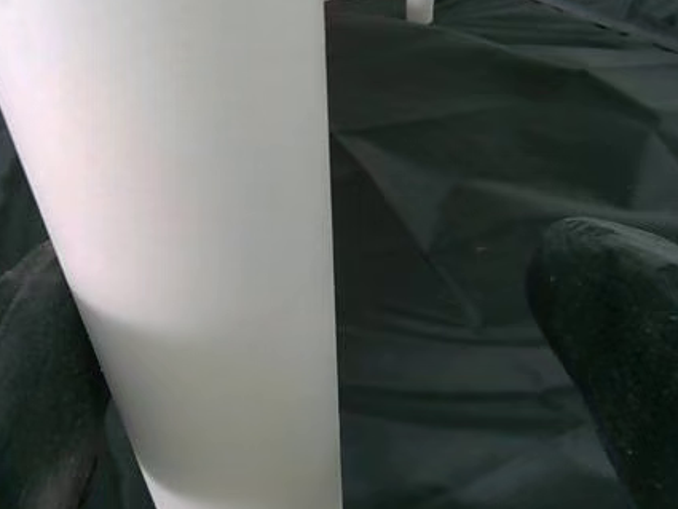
**Question:** Find the depth of the point at (66, 310). (in cm) Answer in JSON.
**Answer:** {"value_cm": 7.1}

**Question:** Tell me the distance from the camera to the point at (241, 319). (in cm) Answer in JSON.
**Answer:** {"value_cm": 7.0}

**Question:** How far into the scene is the point at (300, 471), counting from the camera? (in cm) Answer in JSON.
**Answer:** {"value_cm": 8.9}

**Question:** camera to the point at (303, 343) distance pls
(in cm) Answer in JSON.
**Answer:** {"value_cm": 7.8}

**Question:** The point at (591, 13) and the point at (329, 458): which of them is farther from the lens? Answer in JSON.
**Answer:** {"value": "point at (591, 13)"}

**Question:** What's the range from the camera to the point at (260, 184)? (in cm) Answer in JSON.
**Answer:** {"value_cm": 6.4}

**Question:** How far is the point at (260, 184) away from the point at (591, 13)? (in cm) Answer in JSON.
**Answer:** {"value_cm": 67.1}

